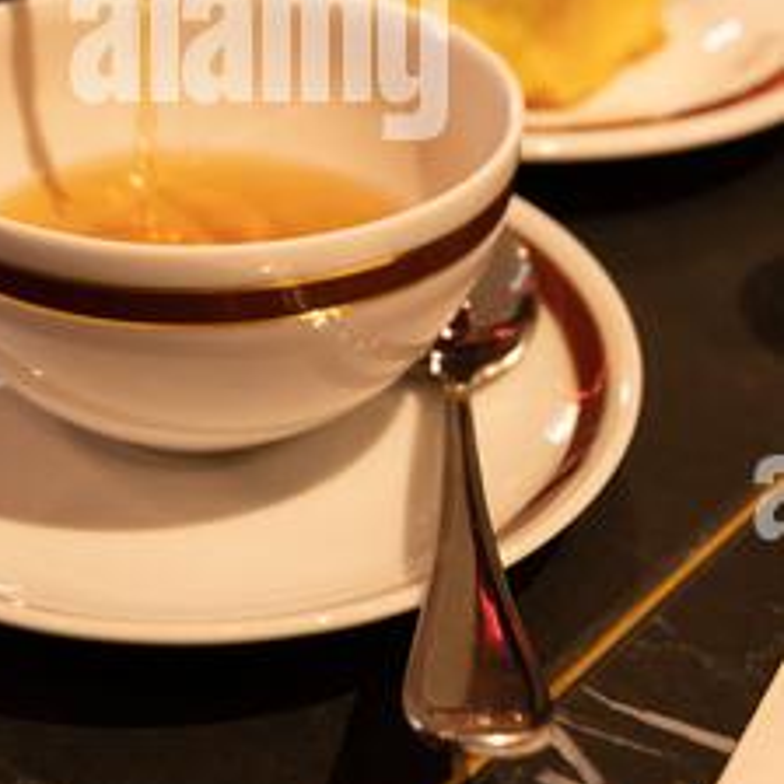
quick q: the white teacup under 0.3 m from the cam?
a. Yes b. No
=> b
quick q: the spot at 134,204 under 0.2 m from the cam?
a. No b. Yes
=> a
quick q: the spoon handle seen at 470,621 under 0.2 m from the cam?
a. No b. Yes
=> a
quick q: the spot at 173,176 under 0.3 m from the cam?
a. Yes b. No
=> b
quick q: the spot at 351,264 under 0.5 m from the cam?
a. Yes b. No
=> a
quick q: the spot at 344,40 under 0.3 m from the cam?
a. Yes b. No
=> b
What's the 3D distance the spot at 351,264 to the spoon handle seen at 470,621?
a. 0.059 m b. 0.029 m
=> a
